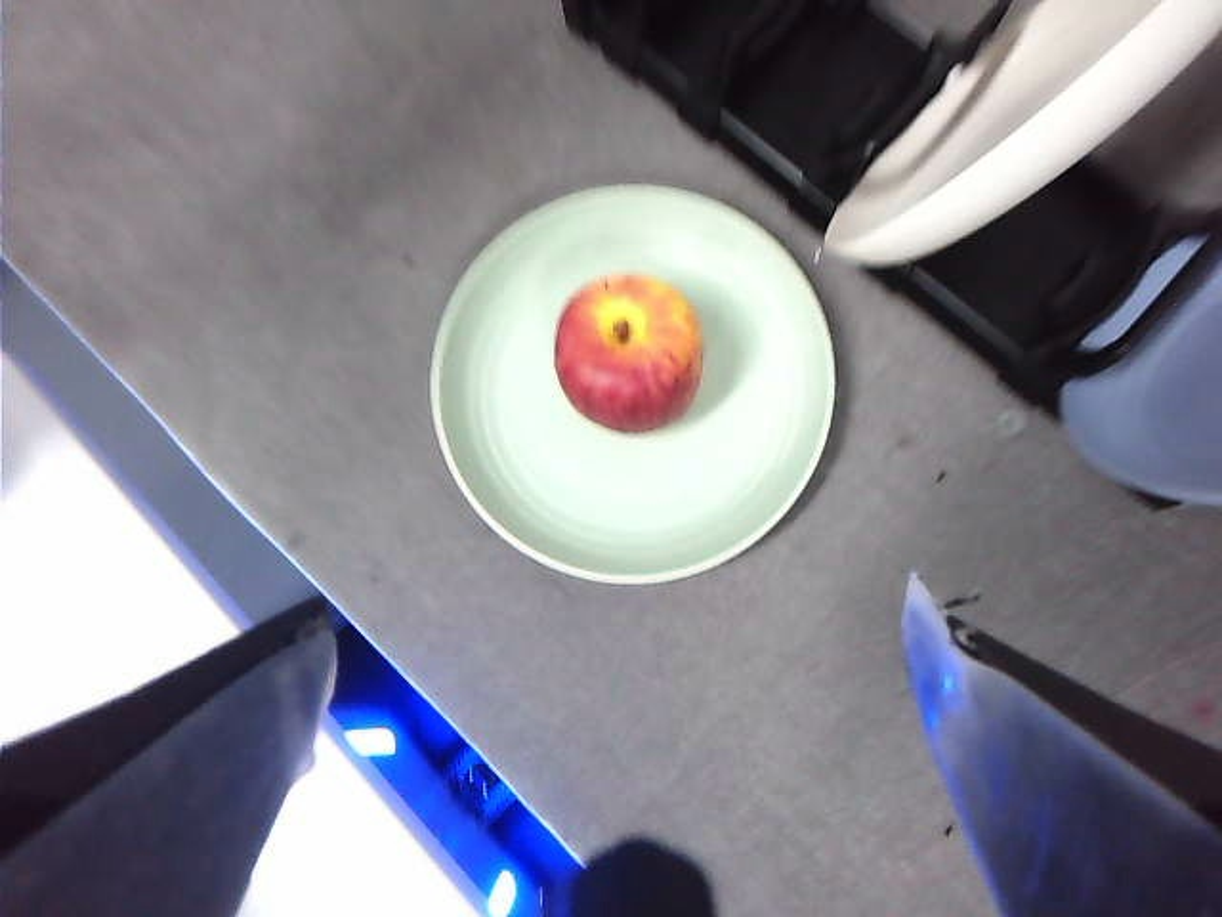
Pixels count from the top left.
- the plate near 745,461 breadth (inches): 7.8
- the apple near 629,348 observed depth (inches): 15.0
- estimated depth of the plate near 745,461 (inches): 17.0
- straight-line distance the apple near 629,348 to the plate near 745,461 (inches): 3.7
